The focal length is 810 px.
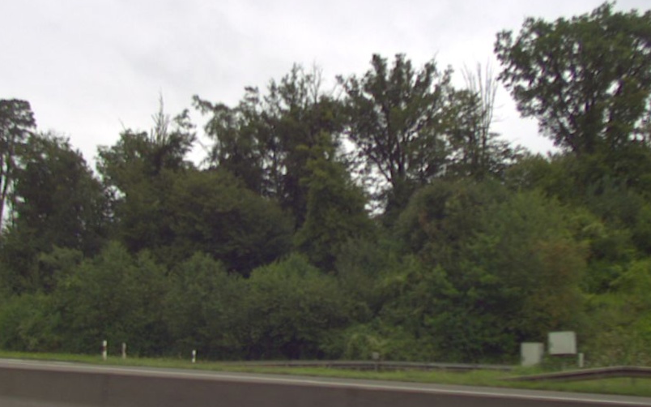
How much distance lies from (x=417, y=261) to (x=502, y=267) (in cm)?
613

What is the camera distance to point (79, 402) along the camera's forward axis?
34.9 ft

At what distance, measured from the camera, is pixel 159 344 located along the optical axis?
52388mm

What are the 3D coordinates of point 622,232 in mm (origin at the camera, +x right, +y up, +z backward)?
(19522, -2029, -56148)

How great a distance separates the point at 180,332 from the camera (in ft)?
175

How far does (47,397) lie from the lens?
36.4 ft

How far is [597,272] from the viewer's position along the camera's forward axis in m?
56.5

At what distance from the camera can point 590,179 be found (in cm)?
7215

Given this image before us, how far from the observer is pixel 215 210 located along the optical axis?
223 ft

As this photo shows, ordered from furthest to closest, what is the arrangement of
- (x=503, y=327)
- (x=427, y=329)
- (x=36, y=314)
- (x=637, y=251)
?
(x=637, y=251), (x=36, y=314), (x=427, y=329), (x=503, y=327)

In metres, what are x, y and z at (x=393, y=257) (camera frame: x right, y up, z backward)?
(4.43, -3.51, -54.24)

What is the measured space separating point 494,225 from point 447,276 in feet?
12.2

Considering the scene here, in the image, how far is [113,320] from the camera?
179 feet

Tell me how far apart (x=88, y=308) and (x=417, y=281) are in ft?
72.6

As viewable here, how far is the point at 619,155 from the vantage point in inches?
2757

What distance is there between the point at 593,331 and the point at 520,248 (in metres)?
6.71

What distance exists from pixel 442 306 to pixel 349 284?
20.8ft

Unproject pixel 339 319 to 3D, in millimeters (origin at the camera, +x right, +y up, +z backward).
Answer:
(820, -6855, -48978)

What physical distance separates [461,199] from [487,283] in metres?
11.3

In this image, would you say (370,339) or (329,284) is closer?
(370,339)

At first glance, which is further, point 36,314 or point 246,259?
point 246,259

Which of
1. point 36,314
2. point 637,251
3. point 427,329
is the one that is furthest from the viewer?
point 637,251

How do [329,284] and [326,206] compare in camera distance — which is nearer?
[329,284]
